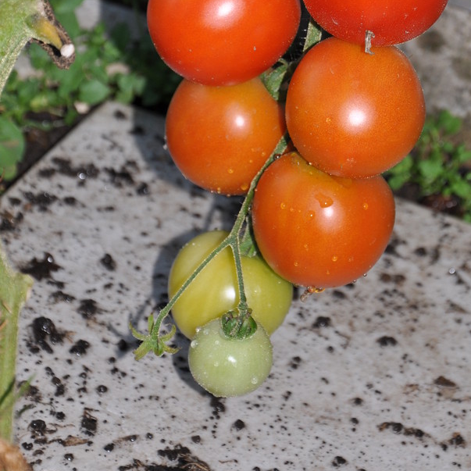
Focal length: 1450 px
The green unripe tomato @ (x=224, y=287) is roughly 3.1 centimeters across.
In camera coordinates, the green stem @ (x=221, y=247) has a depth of 38.9 centimeters.
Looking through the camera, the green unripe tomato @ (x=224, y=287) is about 41.0 centimeters away.
